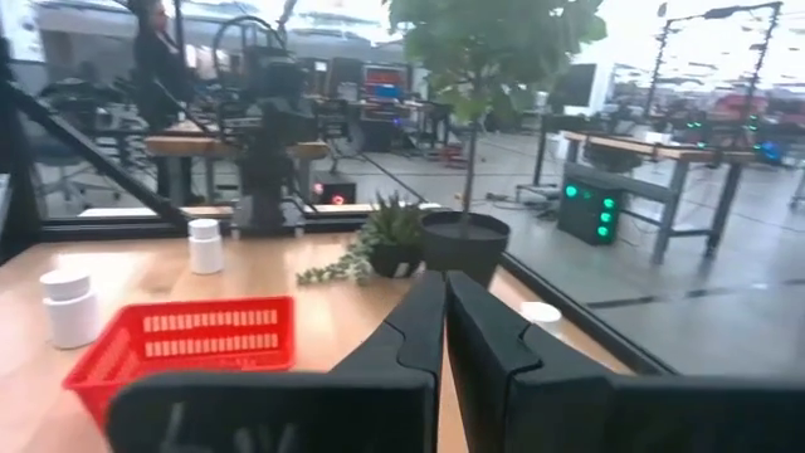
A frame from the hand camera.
**Question:** What side-to-side motion aligns the claw with the basket at (222, 335)? Roughly is fine.
**Answer:** 18 cm left

**Question:** Before grasping, in my camera's picture, do I need to go up or down to point straight at the basket at (222, 335)?
**Answer:** Down

**Question:** Give me the depth of the basket at (222, 335). Roughly is fine.
**Answer:** Approximately 39 cm

